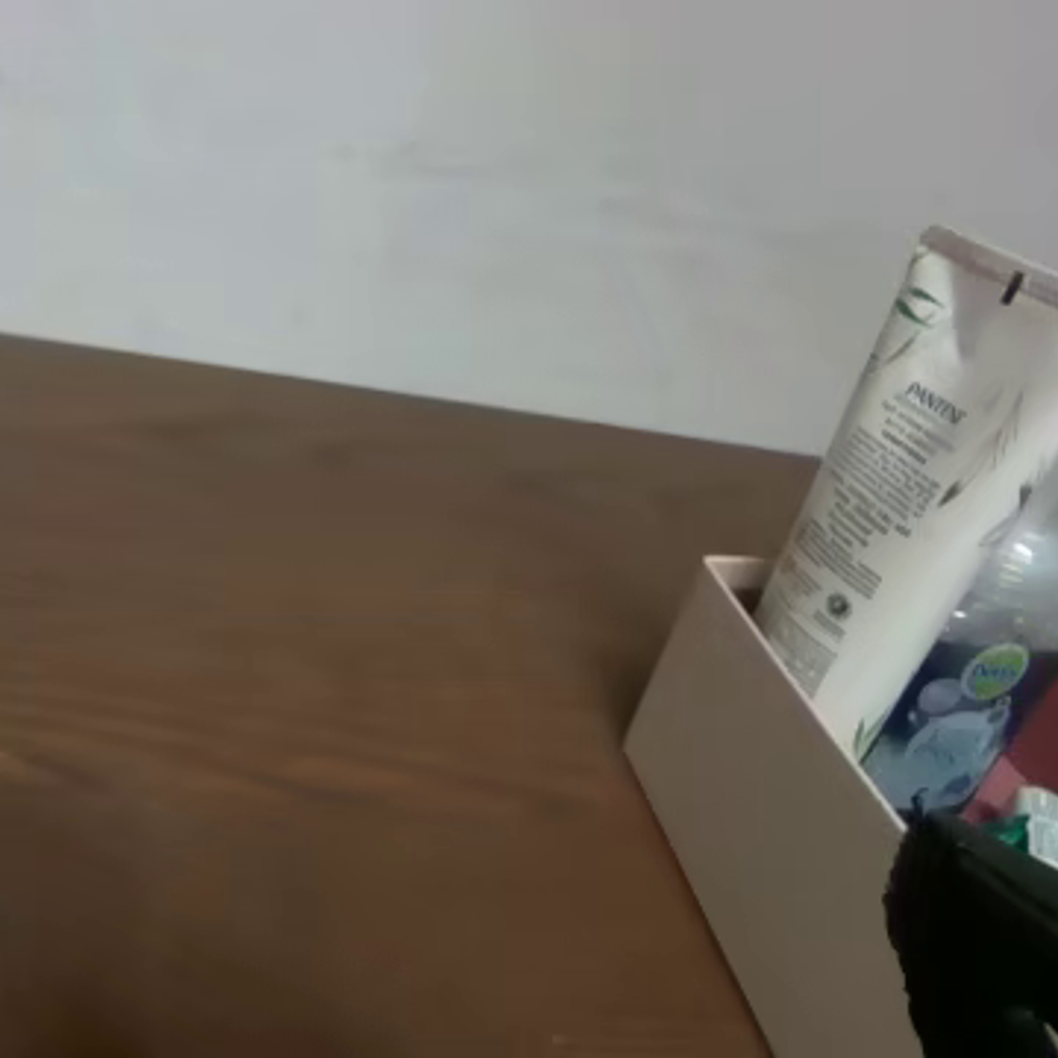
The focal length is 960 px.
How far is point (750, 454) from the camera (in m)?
0.657
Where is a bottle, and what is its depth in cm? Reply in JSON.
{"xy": [1009, 642], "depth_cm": 31.2}
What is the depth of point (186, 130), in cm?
51.8
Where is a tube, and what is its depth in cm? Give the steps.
Location: (1003, 348)
Edge pixels: (786, 665), (1042, 271)
Size in the image = √((1042 − 786)² + (665 − 271)²) = 470 px
True size ≈ 12.7 cm
Distance from the camera = focal length × true size / size in the image = 960 × 12.7 / 470 = 25.9 cm
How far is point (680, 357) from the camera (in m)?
0.627
